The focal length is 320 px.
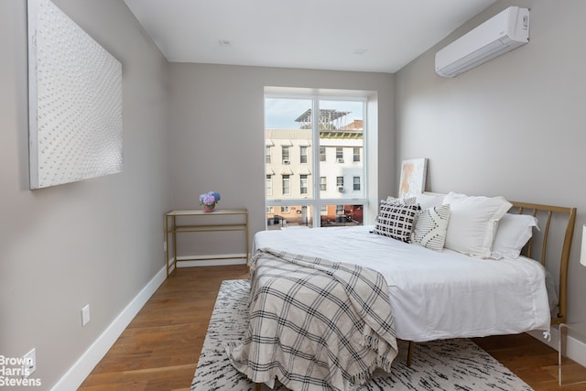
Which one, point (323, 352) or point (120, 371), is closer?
point (323, 352)

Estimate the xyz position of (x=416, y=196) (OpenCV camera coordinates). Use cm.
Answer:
(131, 1, 343)

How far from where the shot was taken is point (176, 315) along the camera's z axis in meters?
2.79

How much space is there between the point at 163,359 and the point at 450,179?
305cm

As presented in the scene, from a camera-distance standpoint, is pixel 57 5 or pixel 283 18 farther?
pixel 283 18

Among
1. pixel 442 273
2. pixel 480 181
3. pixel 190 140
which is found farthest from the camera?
pixel 190 140

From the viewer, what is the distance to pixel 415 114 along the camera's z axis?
404 cm

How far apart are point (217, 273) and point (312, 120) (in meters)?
2.51

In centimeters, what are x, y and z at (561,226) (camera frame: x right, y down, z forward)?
(182, 21, 218)

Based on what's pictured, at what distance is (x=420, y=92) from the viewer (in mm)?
3891

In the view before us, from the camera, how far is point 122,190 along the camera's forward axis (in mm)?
2600

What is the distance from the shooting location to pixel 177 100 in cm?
416

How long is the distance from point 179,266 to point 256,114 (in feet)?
7.37

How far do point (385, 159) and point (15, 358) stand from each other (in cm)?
426

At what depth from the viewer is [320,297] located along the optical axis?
1.73 metres

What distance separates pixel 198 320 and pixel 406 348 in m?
1.63

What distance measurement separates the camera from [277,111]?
463cm

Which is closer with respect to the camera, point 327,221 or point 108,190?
point 108,190

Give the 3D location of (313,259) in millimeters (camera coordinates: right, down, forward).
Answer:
(136, 422, 2121)

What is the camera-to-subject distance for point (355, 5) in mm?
2723

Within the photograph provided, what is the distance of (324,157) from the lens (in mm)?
4762

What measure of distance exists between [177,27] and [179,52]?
703mm

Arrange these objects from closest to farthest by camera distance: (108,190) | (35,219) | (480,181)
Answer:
(35,219) < (108,190) < (480,181)
